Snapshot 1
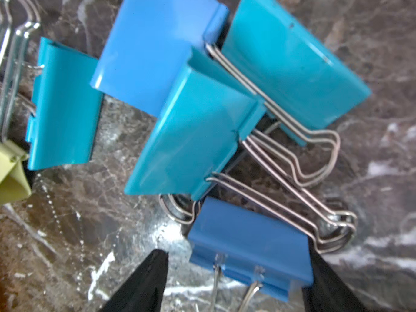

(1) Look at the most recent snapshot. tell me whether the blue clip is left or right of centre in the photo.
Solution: left
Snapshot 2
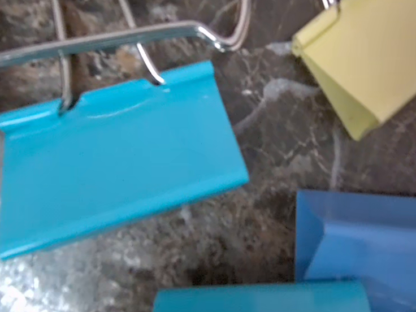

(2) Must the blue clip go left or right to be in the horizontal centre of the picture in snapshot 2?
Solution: right
